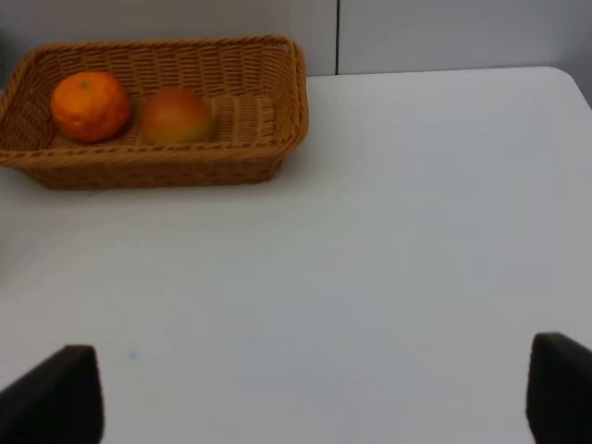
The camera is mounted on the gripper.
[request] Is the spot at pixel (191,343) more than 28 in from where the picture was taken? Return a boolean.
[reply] false
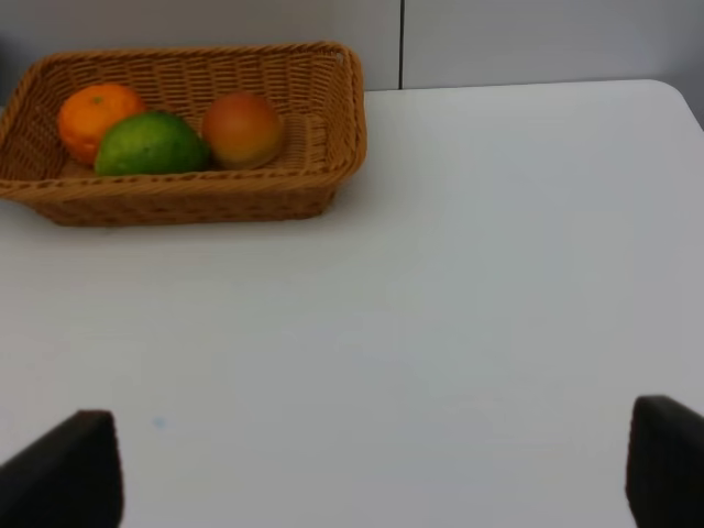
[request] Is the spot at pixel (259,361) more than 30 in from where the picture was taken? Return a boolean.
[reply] false
